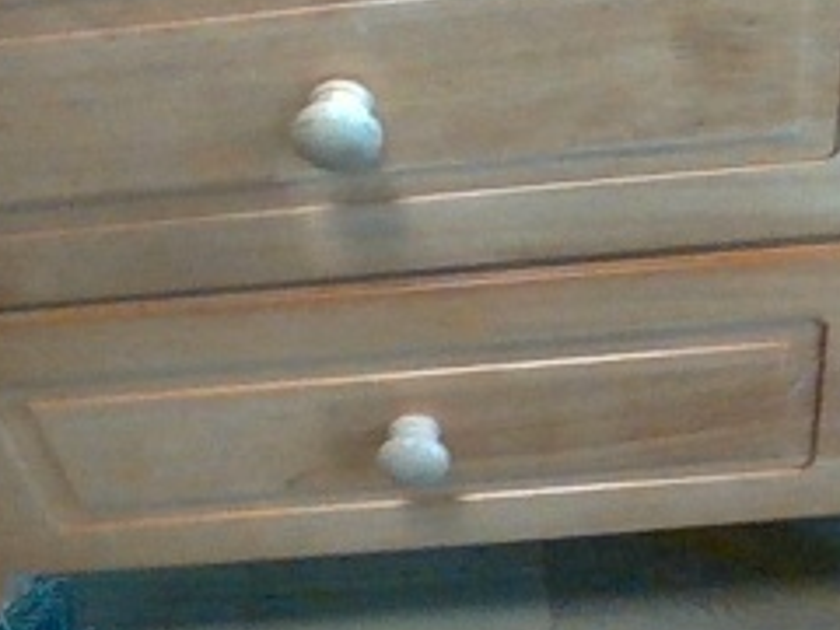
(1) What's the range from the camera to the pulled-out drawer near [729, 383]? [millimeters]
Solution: Roughly 493 mm.
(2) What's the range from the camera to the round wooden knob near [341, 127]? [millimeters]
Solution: Roughly 389 mm.
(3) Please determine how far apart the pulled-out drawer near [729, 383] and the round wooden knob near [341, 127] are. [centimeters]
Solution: Close to 17.9 cm.
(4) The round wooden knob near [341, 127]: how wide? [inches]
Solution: Close to 1.0 in.
